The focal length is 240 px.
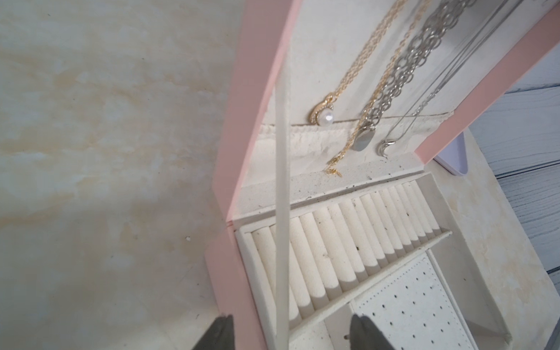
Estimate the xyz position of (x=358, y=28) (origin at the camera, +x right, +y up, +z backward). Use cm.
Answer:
(3.3, 5.8, -10.4)

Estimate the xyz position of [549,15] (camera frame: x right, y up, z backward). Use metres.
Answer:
(0.186, 0.104, -0.167)

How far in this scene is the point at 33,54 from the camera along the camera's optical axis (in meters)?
0.194

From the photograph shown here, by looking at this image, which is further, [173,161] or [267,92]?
[173,161]

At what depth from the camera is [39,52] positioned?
197mm

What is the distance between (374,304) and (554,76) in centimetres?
66.6

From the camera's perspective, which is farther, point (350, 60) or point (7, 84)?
point (7, 84)

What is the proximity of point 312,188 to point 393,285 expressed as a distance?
9.7 cm

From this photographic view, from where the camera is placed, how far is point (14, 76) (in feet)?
0.600

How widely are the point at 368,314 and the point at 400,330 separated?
0.100 feet

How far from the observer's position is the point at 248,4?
0.082m

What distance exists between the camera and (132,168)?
19.5 centimetres

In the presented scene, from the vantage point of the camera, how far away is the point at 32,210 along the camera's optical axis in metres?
0.157

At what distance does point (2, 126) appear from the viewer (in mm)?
168

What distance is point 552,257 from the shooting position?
52.3 cm

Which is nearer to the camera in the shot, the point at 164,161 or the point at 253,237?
the point at 253,237

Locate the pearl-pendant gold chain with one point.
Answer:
(326,117)

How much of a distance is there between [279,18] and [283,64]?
11mm

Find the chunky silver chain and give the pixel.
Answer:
(431, 32)
